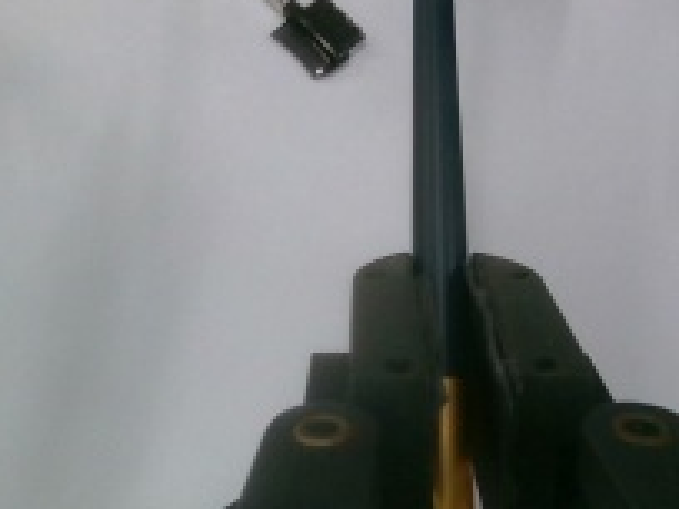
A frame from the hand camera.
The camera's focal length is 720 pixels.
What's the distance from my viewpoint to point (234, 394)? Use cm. About 20.2 centimeters
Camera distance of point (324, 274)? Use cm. About 22.0 centimeters
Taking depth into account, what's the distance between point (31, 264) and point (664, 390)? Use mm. About 192 millimeters
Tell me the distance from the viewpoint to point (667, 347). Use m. About 0.221 meters
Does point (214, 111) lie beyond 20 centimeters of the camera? Yes
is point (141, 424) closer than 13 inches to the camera Yes
